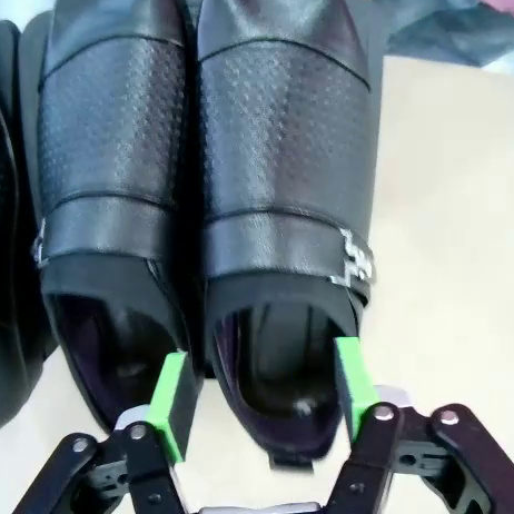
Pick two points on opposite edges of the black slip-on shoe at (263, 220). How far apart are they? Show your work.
Physical span ≈ 6.6 cm
Edges: (206, 222), (370, 219)
Span in pixels = √((370 - 206)² + (222 - 219)²) = 164 px
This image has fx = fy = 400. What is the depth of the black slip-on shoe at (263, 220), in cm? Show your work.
Depth = focal length × physical span / span in pixels = 400 × 6.6 / 164 = 16.1 cm
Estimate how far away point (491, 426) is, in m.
0.358
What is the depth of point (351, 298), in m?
0.146
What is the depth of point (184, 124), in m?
0.163
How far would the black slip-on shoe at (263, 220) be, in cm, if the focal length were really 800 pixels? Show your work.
Depth = focal length × physical span / span in pixels = 800 × 6.6 / 164 = 32.2 cm
